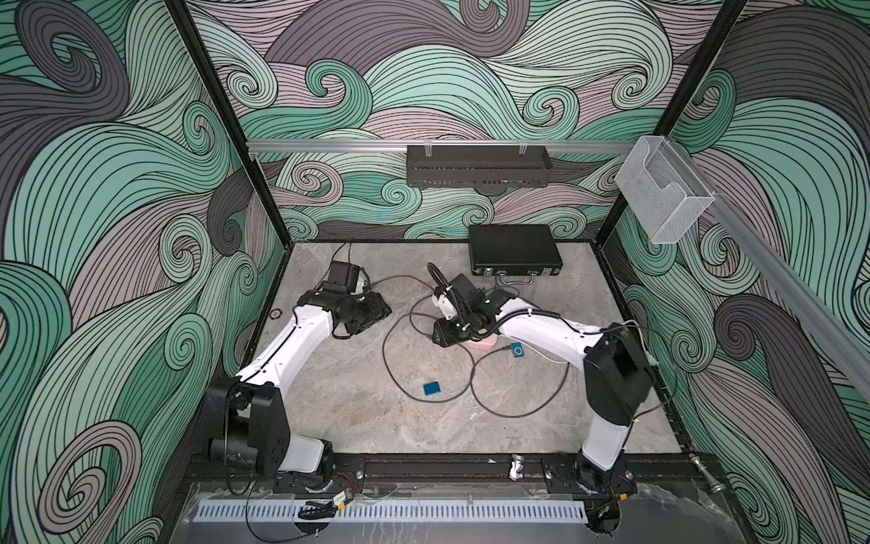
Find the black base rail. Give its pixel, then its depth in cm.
(549, 473), 74.0 cm
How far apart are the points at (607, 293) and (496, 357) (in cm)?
45.4
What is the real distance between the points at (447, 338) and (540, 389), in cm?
32.2
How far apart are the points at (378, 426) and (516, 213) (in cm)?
83.2
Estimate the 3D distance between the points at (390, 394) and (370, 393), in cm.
5.4
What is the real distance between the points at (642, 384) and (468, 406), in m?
0.458
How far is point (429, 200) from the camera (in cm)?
113.8
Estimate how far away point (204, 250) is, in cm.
82.7
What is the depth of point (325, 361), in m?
0.936
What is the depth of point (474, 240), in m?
1.189
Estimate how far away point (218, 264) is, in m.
0.887
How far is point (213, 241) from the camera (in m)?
0.862
